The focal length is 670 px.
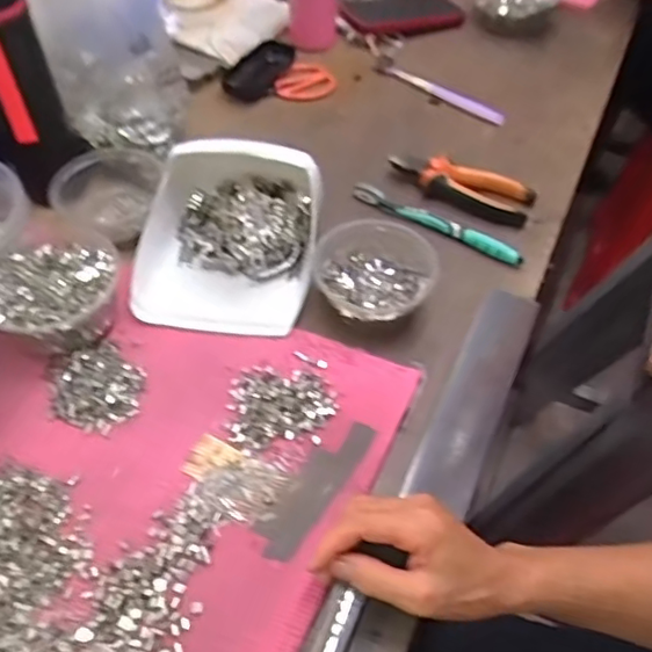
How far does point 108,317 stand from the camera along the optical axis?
22.45 inches

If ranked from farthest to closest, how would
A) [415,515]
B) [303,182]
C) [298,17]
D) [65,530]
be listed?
[298,17] → [303,182] → [65,530] → [415,515]

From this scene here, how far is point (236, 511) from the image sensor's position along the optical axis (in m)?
0.475

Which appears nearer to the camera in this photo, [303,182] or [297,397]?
[297,397]

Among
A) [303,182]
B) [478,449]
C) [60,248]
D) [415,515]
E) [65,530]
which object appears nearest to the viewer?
[415,515]

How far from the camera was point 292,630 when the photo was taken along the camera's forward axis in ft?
1.409

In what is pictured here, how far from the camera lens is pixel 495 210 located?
0.678 metres

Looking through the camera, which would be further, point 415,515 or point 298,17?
point 298,17

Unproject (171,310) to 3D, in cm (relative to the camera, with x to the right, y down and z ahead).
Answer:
(-13.5, -1.4, 58.1)

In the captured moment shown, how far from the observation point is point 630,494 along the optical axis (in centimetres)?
73.5

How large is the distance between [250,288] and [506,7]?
57.2 centimetres

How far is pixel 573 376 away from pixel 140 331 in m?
0.772

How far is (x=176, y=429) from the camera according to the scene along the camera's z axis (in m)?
0.519

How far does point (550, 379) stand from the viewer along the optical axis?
1.139 metres

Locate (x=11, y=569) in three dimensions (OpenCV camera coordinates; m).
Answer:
(-0.209, 0.162, 0.445)

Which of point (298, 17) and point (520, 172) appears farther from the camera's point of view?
point (298, 17)

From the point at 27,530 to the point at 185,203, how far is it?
1.111 feet

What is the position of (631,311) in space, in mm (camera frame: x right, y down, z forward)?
(424, -20, 928)

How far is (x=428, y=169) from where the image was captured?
69.5 cm

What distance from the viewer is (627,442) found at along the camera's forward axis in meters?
0.698

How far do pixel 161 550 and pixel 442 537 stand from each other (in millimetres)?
190

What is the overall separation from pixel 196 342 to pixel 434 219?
27.1 cm

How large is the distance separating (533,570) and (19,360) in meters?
0.426
